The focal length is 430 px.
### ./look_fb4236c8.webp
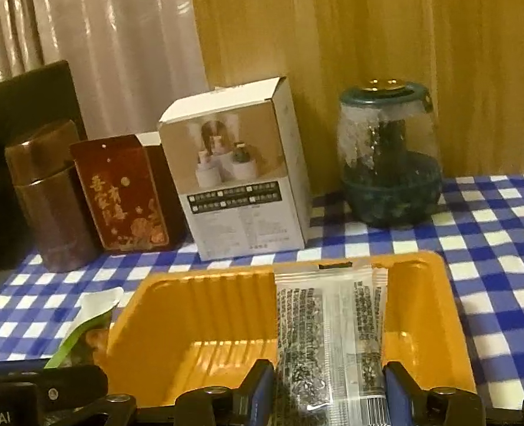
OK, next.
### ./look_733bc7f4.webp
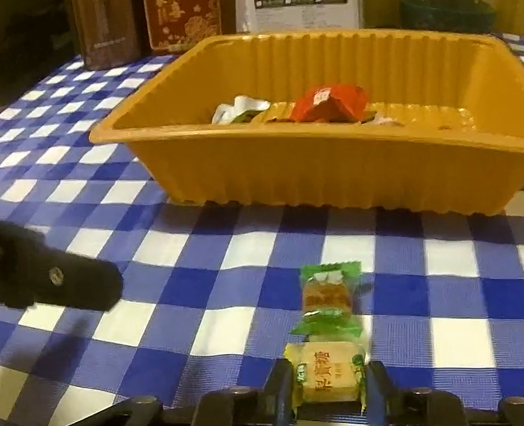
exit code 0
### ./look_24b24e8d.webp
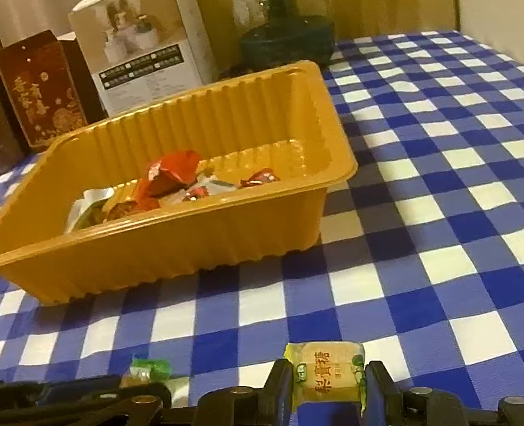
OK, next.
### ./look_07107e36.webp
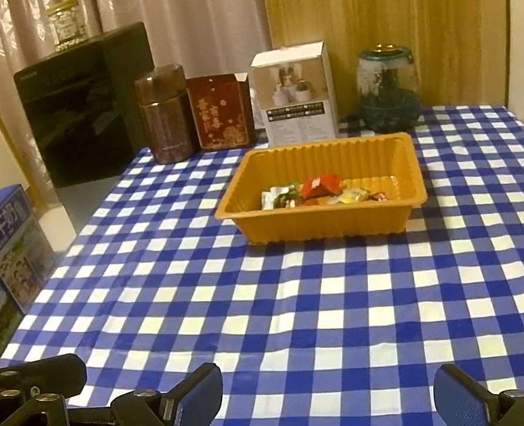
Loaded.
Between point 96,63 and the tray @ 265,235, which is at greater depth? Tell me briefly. Probably point 96,63.
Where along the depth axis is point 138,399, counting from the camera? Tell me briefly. The depth is 87mm.
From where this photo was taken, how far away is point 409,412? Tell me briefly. Roughly 342mm.
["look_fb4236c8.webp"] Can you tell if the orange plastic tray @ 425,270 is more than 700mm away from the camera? No.
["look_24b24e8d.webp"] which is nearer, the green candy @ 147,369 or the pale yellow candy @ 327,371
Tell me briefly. Should be the pale yellow candy.
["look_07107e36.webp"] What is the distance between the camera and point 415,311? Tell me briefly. I'd say 443mm.
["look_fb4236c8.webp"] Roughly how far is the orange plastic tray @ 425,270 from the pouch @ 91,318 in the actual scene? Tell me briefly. Roughly 249mm.
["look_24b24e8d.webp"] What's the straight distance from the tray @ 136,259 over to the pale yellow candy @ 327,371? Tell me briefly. ~170mm
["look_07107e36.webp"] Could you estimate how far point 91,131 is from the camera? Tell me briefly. Approximately 1132mm.
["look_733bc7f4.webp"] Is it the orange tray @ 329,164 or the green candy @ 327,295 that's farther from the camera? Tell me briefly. The orange tray sits farther back.
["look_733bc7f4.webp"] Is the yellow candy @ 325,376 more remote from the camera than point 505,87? No.
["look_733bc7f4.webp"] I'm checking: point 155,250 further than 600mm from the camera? No.
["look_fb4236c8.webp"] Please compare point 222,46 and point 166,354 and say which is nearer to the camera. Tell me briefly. Point 166,354 is closest.
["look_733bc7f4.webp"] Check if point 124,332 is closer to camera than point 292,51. Yes.
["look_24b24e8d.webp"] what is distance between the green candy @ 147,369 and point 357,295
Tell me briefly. Estimated: 120mm.
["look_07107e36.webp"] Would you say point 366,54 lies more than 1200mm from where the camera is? No.
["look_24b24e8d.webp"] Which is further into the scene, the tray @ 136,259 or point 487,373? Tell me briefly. It would be the tray @ 136,259.
